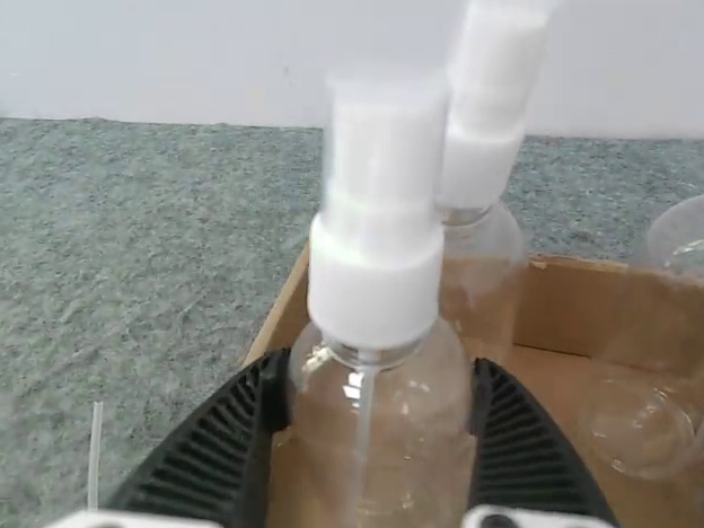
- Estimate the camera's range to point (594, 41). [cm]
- 29.8 cm
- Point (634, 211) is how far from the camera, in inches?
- 11.1 in
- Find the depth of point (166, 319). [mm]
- 253 mm
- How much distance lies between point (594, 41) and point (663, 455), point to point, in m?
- 0.234 m
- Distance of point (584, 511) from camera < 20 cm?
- yes
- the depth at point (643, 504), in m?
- 0.170 m
